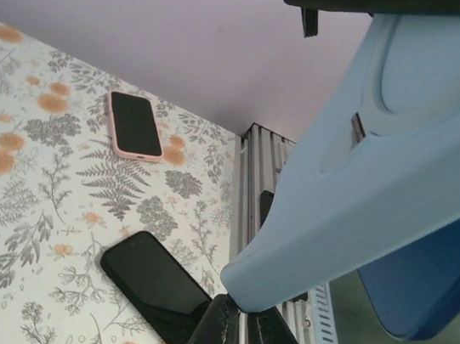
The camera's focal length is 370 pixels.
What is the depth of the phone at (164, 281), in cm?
43.6
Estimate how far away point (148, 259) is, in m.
0.434
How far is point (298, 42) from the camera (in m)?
0.691
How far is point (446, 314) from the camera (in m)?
0.081
